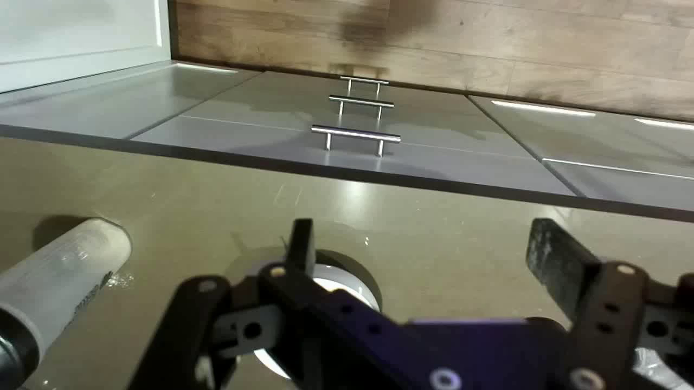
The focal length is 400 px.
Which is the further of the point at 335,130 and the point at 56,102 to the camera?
the point at 56,102

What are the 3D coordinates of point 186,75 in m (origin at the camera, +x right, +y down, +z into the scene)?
(-0.451, -0.333, 1.100)

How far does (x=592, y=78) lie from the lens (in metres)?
1.35

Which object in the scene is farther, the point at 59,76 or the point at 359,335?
the point at 59,76

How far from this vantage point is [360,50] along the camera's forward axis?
1369 mm

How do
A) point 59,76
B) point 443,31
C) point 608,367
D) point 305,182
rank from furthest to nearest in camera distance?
point 443,31, point 59,76, point 305,182, point 608,367

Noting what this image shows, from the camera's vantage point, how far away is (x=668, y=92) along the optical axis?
1.34 m

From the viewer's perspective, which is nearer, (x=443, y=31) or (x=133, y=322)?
(x=133, y=322)

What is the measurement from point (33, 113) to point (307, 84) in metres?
0.74

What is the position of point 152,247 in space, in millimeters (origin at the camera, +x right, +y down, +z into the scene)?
(-265, 69, 536)

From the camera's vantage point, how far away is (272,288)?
4.30 inches

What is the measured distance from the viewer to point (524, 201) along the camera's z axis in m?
0.48

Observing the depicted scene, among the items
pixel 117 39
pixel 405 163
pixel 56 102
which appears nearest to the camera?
pixel 405 163

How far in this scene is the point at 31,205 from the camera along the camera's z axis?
1.711 feet

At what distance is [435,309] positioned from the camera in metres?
0.54

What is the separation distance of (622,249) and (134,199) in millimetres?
613

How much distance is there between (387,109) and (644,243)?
59.8cm

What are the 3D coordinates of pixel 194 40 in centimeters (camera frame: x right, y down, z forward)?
(-54.1, -54.2, 138.9)

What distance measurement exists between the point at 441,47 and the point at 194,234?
1.12m

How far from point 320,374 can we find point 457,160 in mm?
545

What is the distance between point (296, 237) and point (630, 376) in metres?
0.10

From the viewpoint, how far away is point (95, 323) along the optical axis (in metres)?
0.60

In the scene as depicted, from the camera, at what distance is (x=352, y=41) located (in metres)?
1.36
